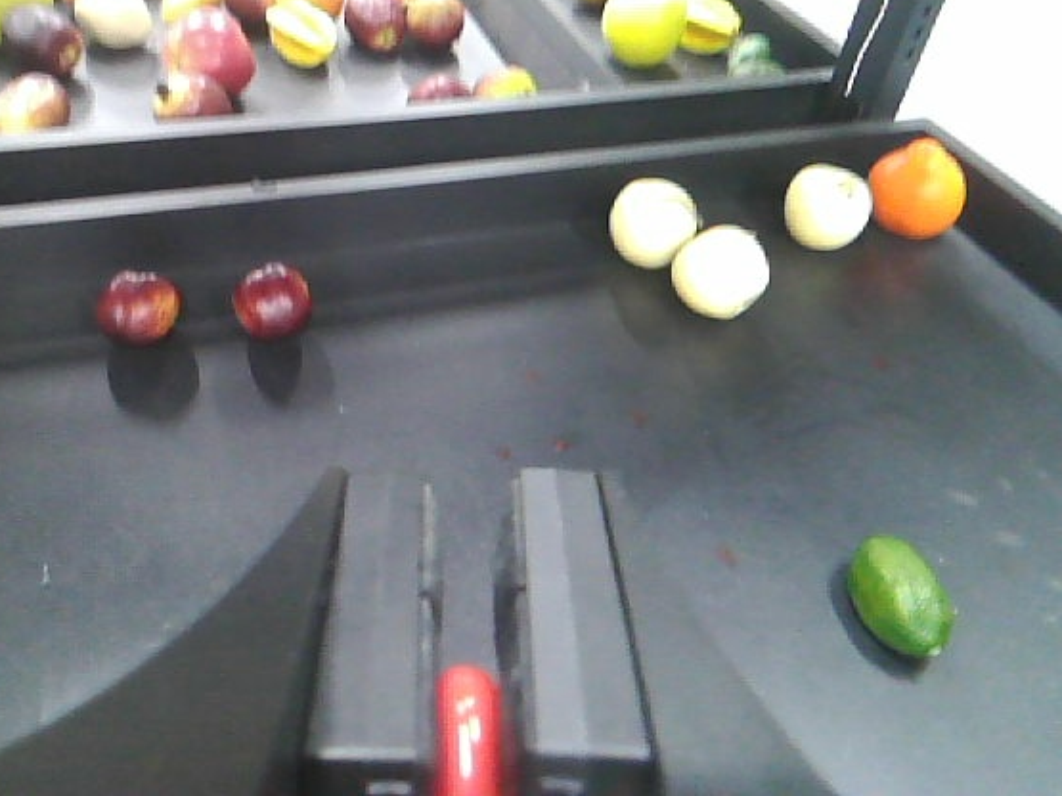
how wide the fruit at [898, 594] is?
Answer: approx. 5.6 cm
